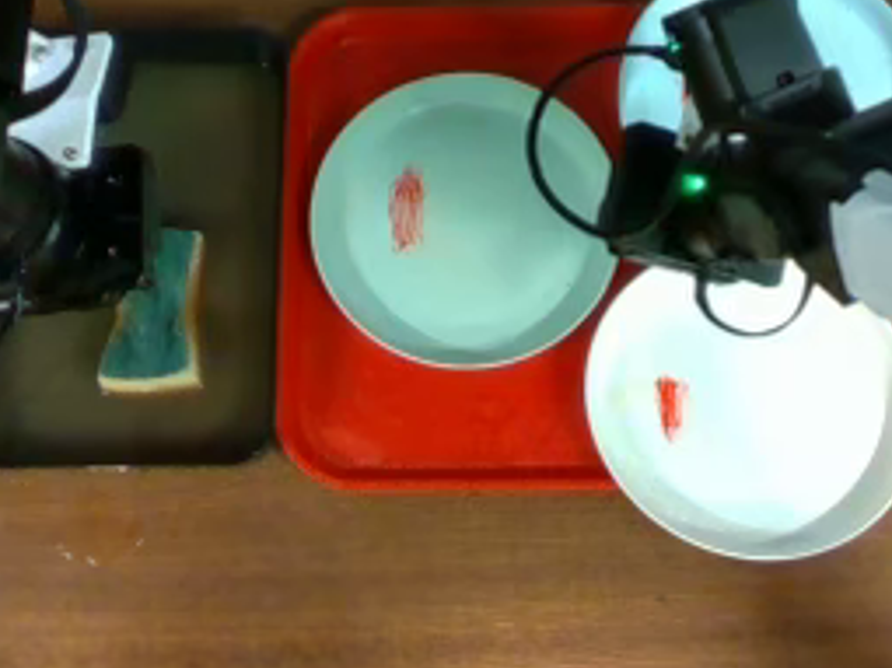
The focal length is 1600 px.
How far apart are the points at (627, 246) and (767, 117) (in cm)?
13.2
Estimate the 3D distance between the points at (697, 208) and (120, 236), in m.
0.277
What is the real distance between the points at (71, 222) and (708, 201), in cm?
30.0
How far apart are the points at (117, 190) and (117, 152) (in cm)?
1.7
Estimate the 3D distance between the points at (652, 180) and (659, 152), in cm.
1.5
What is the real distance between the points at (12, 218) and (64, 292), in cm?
6.7
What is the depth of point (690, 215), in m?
0.785
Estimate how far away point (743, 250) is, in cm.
77.3
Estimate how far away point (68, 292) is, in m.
0.682
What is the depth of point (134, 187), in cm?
68.9
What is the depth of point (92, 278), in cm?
68.2
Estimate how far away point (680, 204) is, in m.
0.794
